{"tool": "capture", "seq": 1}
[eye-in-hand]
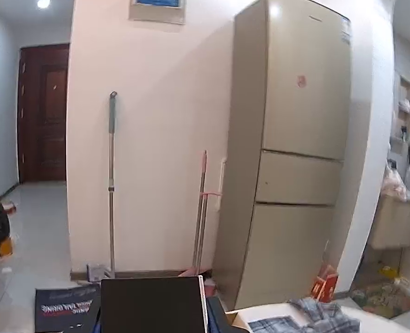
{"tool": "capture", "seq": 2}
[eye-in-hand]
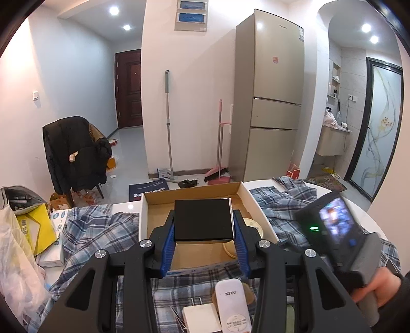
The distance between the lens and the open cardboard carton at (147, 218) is 0.3 m.
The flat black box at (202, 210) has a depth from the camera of 0.1 m.
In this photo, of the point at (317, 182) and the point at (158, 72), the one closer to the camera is the point at (158, 72).
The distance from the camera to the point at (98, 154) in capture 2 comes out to 1.1 m.
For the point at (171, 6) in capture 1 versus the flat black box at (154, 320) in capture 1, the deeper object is the point at (171, 6) in capture 1.
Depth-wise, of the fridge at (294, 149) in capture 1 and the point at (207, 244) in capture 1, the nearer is the fridge at (294, 149) in capture 1.
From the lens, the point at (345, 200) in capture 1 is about 1.7 m away.
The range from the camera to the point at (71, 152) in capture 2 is 0.9 m.
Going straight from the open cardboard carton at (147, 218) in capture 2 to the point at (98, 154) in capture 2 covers 1.1 m.
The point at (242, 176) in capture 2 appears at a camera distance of 1.5 m.
